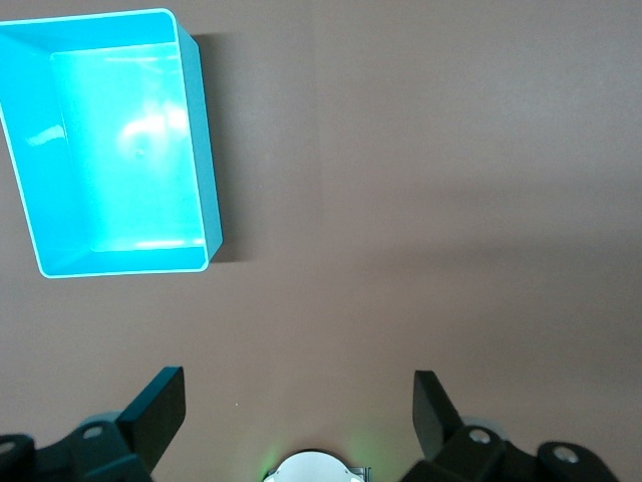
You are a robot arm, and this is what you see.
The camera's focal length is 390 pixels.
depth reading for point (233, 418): 27.5 in
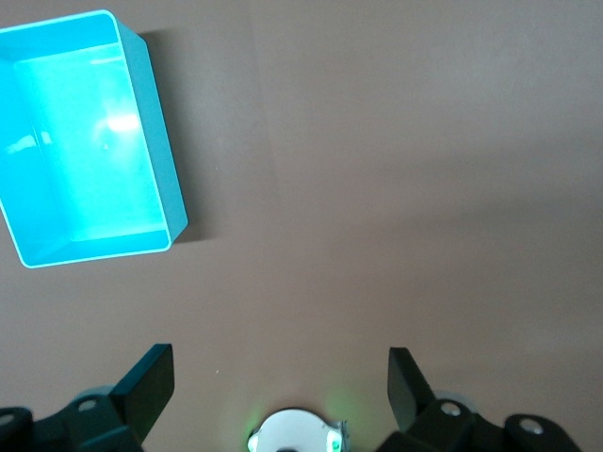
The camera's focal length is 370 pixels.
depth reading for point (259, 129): 22.9 in
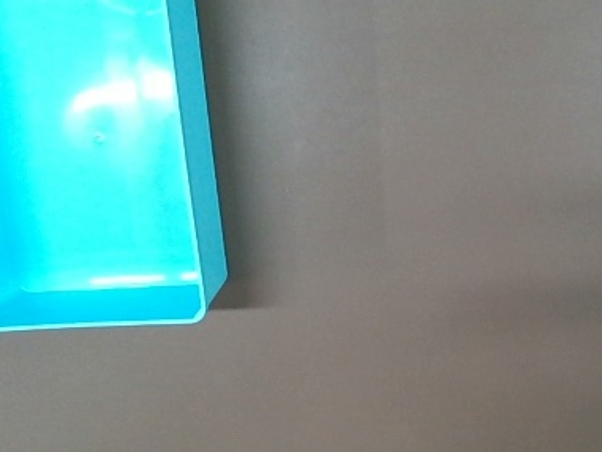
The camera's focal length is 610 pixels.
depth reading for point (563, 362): 23.3 in
